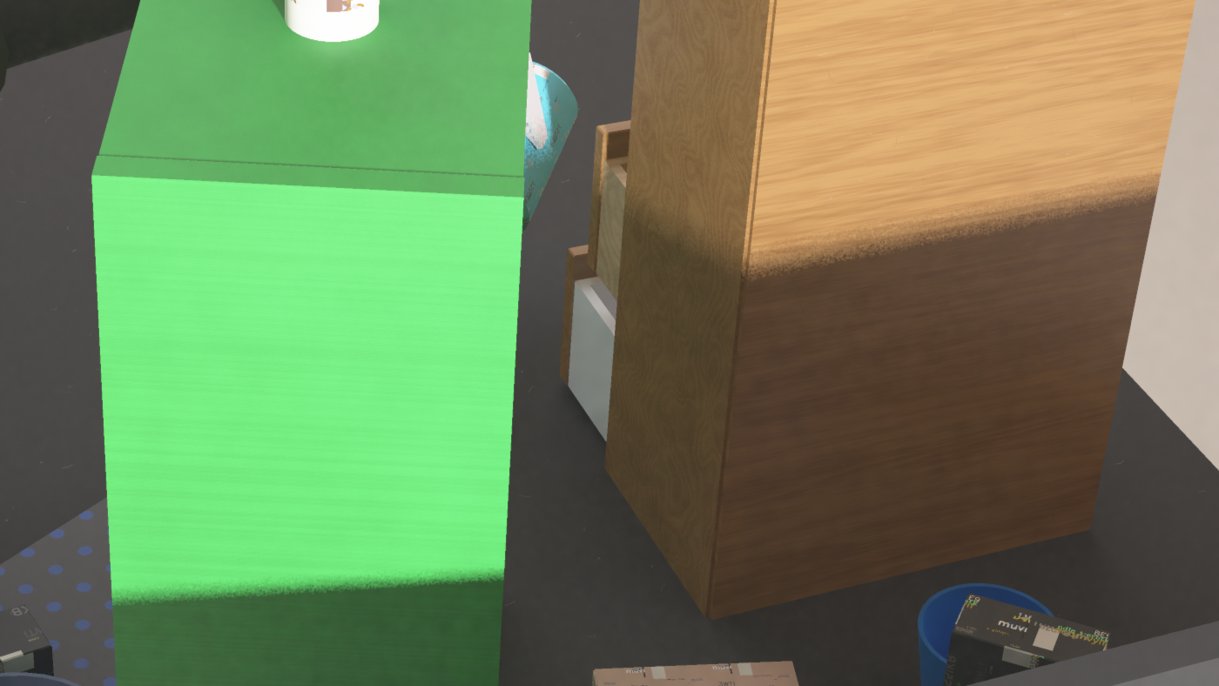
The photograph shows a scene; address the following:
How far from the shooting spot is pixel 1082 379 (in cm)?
196.6

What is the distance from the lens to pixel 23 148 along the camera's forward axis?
2377 mm

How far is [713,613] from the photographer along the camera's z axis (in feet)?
6.397

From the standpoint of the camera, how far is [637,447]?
6.600 feet

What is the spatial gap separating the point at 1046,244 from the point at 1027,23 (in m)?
0.173

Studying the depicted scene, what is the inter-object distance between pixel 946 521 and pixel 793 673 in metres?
0.182

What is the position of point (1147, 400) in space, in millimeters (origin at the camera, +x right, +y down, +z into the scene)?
(400, 42, 2187)

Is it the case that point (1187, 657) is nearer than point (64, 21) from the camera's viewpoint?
Yes

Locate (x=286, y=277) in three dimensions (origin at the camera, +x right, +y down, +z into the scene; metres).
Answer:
(-0.137, -0.028, 1.247)

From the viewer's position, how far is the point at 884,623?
6.431ft

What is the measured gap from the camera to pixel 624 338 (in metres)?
1.996

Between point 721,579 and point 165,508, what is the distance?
0.678 m

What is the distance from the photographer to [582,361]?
6.921 feet

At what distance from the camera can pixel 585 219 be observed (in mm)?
2341

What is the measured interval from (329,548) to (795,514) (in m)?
0.646

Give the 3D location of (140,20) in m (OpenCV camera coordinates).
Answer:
(-0.211, -0.146, 1.325)

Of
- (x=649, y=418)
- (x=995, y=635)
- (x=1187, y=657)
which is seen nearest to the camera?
(x=1187, y=657)

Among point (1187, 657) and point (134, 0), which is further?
point (134, 0)

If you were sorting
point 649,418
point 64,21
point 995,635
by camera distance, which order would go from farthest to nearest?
1. point 649,418
2. point 64,21
3. point 995,635

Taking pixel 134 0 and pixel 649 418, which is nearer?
pixel 134 0

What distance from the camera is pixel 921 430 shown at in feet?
6.336

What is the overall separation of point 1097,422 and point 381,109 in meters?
0.854

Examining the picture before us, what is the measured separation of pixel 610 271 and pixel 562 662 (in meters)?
0.284
